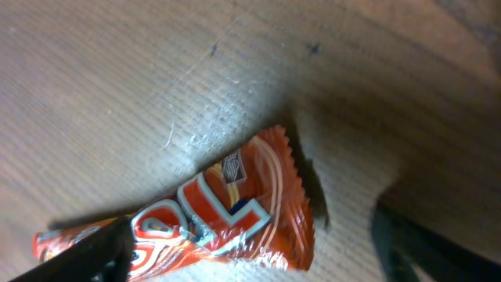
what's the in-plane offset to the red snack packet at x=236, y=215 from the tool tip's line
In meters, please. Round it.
left by 0.00 m, then up by 0.01 m
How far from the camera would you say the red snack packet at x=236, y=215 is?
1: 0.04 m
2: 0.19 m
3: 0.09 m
3
